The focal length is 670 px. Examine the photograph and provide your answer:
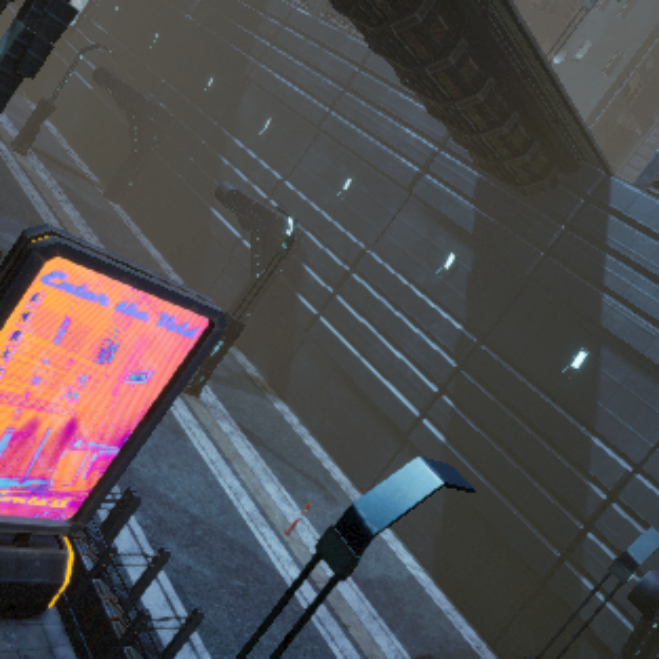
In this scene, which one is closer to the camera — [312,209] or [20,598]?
[20,598]

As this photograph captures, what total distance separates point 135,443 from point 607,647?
1179 centimetres

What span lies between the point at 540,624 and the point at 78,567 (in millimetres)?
11083

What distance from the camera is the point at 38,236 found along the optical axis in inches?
301

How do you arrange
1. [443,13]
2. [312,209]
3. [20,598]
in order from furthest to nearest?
[312,209] → [443,13] → [20,598]

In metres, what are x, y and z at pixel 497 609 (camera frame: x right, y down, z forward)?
(4.39, 7.34, 16.55)

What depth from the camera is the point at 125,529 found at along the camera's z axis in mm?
12539

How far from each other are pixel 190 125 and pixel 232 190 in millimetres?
11504

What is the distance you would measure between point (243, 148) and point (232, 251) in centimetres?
469

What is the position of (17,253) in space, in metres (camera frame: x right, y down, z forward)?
(-3.01, -0.71, 7.63)

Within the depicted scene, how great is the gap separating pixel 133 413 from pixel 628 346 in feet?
40.4

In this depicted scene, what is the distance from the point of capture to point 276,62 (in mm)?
30472

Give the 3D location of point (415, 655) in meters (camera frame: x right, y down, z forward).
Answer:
(1.89, 7.12, 14.03)

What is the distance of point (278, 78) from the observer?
98.4 feet

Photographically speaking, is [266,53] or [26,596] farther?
[266,53]

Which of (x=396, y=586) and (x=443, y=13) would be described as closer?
(x=443, y=13)

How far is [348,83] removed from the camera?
27103 mm

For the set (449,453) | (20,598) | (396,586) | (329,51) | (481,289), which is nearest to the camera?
(20,598)

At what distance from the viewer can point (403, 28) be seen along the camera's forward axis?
14.4 meters

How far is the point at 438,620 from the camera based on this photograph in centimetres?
1609

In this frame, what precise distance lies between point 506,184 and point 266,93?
47.6 ft

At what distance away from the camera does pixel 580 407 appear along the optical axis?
55.3 ft

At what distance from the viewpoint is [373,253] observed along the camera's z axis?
2338 centimetres
